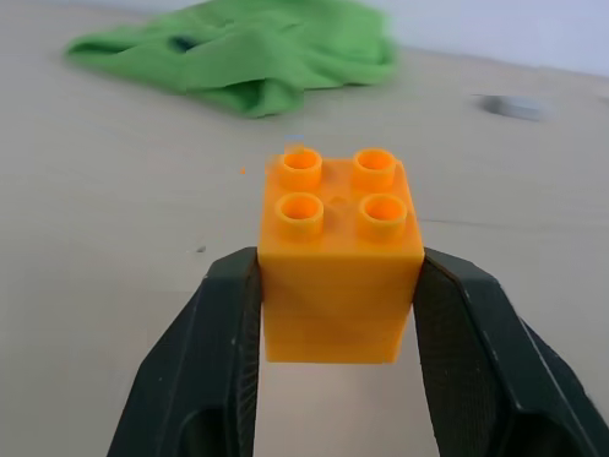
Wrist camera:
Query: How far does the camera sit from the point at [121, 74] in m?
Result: 0.374
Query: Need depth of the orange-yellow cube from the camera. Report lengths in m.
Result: 0.088
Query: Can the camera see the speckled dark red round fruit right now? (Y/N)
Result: N
